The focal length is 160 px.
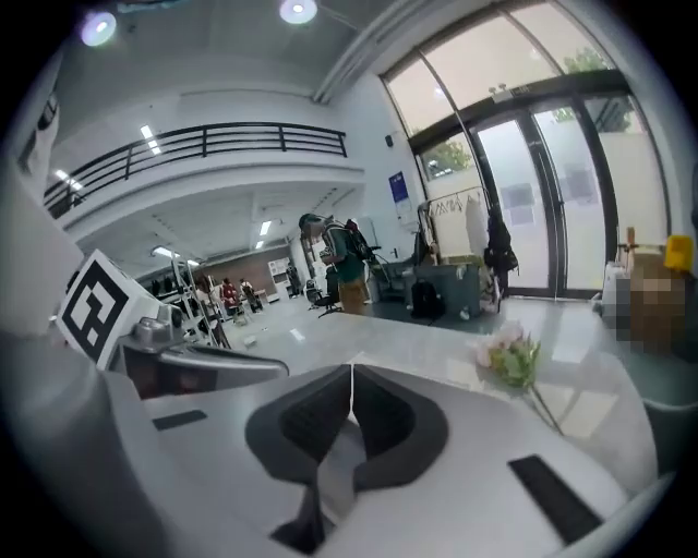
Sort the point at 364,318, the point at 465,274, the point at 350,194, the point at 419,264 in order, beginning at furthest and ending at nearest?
the point at 350,194 → the point at 419,264 → the point at 465,274 → the point at 364,318

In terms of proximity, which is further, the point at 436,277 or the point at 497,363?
the point at 436,277

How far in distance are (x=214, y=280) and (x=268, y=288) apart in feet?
6.148

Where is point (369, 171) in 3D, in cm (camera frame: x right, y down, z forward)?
(31.1, -207.8, 273.2)

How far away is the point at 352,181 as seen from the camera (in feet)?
9.057

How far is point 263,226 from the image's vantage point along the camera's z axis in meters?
3.627

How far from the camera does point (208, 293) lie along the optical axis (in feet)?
6.631

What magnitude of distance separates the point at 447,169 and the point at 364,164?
59.62 inches

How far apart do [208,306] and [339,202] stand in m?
3.548

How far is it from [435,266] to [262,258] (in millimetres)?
4797

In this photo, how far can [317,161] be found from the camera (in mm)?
2291

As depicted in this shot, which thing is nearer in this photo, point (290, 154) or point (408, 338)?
point (408, 338)

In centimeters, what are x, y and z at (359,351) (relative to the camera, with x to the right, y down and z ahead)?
(2.2, 22.3, 51.2)

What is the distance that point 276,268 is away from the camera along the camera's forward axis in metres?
4.799

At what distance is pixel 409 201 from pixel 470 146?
120.4 cm

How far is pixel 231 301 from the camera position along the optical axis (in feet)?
13.352

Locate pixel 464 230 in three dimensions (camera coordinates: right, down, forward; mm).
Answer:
(1600, -752, 2048)

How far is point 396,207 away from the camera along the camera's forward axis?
2565 millimetres

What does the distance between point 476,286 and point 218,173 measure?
3.484m

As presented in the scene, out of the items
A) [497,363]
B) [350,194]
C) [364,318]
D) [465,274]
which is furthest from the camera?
[350,194]

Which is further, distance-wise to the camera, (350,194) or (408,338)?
(350,194)

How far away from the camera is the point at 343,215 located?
3.736 metres

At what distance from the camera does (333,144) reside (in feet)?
8.859
